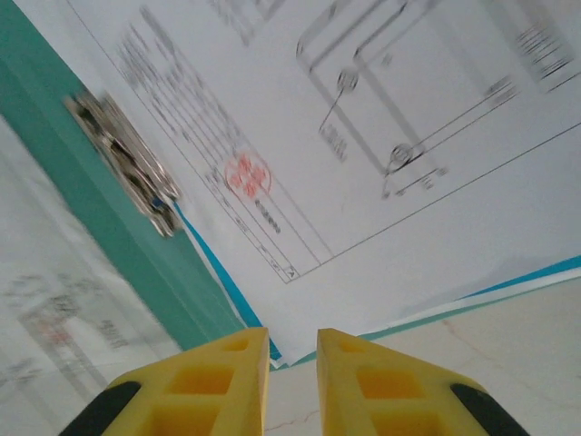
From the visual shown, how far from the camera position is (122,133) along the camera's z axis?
0.199 metres

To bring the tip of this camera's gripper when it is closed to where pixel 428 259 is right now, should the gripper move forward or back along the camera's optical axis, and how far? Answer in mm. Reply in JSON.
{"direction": "forward", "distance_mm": 57}

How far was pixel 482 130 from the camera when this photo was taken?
0.124 metres

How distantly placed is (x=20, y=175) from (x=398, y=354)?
29.7cm

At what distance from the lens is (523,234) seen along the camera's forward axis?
0.433ft

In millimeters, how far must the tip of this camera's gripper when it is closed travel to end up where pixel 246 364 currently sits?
25

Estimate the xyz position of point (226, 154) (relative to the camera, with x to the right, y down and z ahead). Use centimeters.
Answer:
(-3.0, -3.1, 17.4)

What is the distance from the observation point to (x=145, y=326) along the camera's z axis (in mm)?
265

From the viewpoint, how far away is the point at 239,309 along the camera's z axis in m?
0.212

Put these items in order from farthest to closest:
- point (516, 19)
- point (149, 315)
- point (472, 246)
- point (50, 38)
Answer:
point (149, 315) > point (50, 38) > point (472, 246) > point (516, 19)

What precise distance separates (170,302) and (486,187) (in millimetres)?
199

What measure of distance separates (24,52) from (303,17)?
180 millimetres

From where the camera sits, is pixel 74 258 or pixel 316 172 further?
pixel 74 258

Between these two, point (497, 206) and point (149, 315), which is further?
point (149, 315)

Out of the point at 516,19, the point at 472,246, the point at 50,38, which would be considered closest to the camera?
the point at 516,19

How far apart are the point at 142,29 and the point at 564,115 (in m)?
0.176

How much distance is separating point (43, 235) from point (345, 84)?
268mm

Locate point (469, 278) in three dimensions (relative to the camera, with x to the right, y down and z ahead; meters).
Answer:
(0.075, 0.025, 0.147)

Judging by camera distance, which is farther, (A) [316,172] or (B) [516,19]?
(A) [316,172]

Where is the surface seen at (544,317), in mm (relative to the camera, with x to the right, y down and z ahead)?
(102, 40, 141)

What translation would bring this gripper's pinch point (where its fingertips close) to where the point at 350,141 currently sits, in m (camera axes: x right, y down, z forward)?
(0.024, -0.065, 0.052)

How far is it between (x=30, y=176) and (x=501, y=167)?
0.967ft

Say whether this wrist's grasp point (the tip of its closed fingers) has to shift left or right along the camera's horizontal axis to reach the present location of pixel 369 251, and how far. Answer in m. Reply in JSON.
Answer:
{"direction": "right", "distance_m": 0.035}

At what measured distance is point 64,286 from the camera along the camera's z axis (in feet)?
0.973

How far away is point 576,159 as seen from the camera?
0.381 feet

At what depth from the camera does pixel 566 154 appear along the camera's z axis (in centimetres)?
11.7

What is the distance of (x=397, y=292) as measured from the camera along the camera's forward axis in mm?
164
